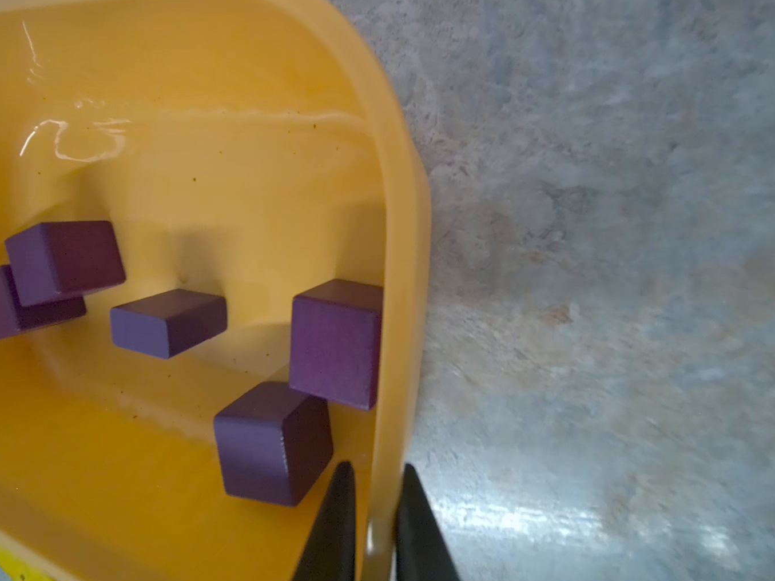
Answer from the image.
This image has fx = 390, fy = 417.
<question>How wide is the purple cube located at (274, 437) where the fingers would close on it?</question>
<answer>3.8 centimetres</answer>
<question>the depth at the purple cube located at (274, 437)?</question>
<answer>12.5 centimetres</answer>
